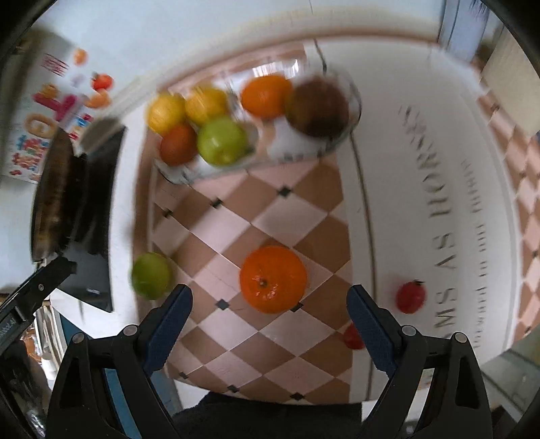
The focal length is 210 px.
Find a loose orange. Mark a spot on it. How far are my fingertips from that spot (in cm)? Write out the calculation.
Where the fingertips would meet: at (270, 287), depth ≈ 12.9 cm
Loose orange: at (273, 278), depth ≈ 16.8 cm
Ahead = object depth - fingertip depth = 16.8 - 12.9 = 3.9 cm
Right of the fingertips ≈ 0.3 cm
Down from the fingertips ≈ 0.4 cm
Total distance = √(ahead² + right² + down²) = √(3.9² + 0.3² + 0.4²) = 3.9 cm
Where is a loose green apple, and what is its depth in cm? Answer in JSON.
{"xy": [150, 275], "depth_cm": 21.9}
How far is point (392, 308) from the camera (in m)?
0.175
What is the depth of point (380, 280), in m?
0.183
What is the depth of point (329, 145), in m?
0.192
